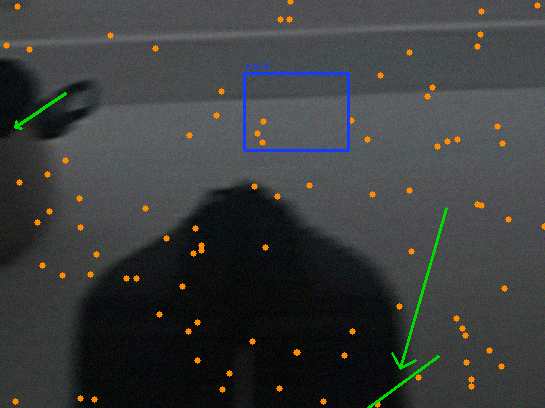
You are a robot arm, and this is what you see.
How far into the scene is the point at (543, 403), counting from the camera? 60.0 cm
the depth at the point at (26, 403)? 60.4 cm
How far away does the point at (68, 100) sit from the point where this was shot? 75.9 cm
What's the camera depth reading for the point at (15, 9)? 91.0 cm
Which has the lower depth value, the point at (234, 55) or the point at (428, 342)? The point at (428, 342)
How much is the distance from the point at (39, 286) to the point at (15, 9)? 37.2 cm
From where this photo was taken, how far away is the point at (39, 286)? 71.3 cm
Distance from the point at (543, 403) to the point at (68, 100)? 49.9 cm
